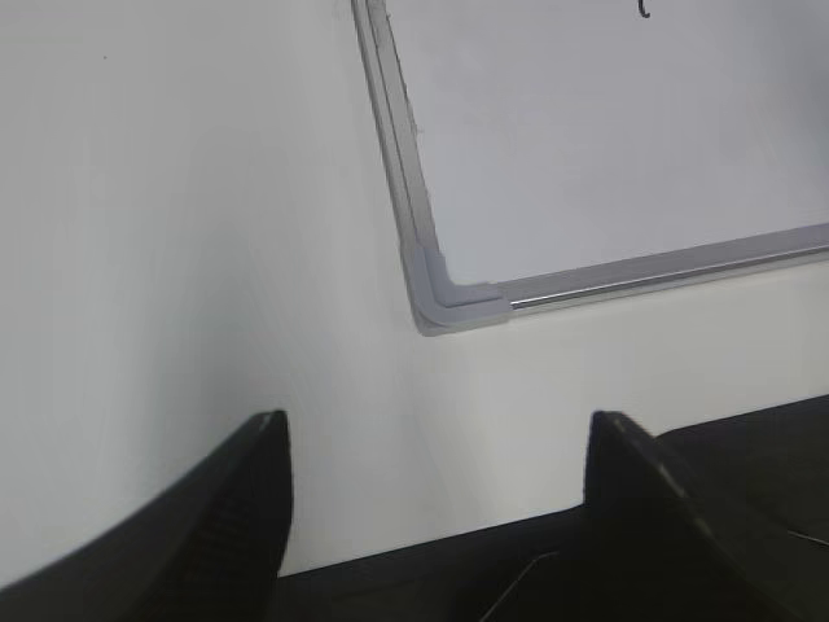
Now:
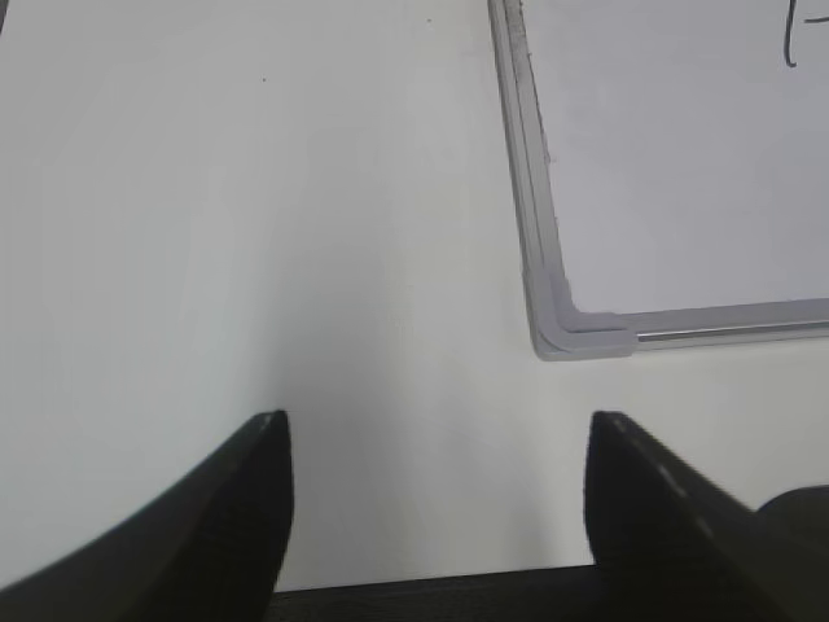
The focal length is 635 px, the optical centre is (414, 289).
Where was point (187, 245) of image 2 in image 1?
[34, 250]
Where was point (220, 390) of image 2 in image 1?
[90, 404]
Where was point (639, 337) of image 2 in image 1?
[513, 305]
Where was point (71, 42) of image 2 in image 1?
out of view
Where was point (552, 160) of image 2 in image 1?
[419, 129]
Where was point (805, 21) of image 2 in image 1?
out of view
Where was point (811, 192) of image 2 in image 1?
[665, 146]
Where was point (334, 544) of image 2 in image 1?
hidden
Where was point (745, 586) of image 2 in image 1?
on the gripper
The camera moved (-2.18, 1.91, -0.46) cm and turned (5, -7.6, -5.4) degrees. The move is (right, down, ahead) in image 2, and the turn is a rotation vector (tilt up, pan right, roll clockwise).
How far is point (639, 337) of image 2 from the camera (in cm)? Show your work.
Same point in image 1: (513, 305)
Lens distortion: small
With the camera's turn undone = (513, 305) rotated by (-5, 7.6, 5.4) degrees = (598, 376)
Shift in x = 598 − 639 = -41 px
Pixels from centre = 598 − 414 = 184 px
Depth = (focal length × move right − pixels from centre × move ahead) / shift = (635 × (-2.18) − 184 × (-0.46)) / (-41) = (-1384.3 − (-84.64)) / (-41) = -1299.66 / (-41) = 31.7 cm
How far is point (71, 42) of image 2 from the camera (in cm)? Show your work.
Same point in image 1: out of view, so can't triangulate
Depth ≈ 44.8 cm
